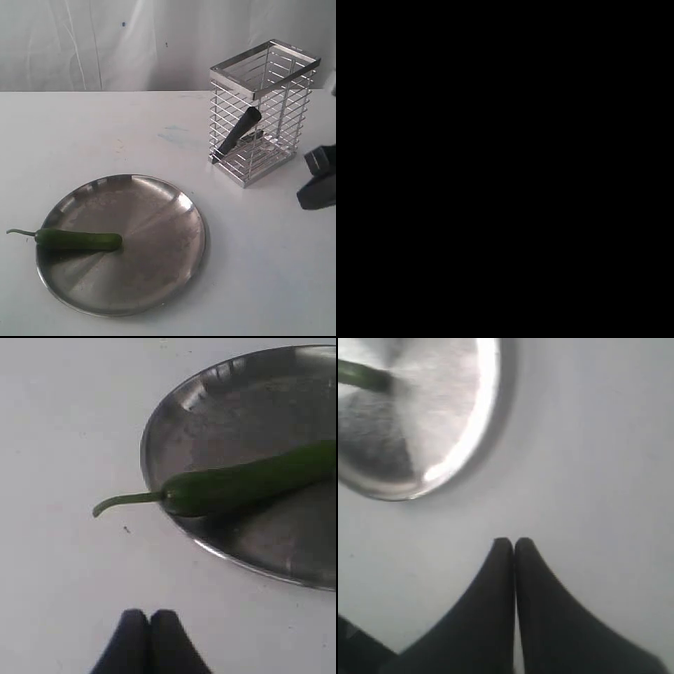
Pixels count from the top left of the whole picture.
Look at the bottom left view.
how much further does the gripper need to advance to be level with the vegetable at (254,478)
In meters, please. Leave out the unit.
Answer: 0.189
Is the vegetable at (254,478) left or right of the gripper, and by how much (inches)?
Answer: right: 2.6
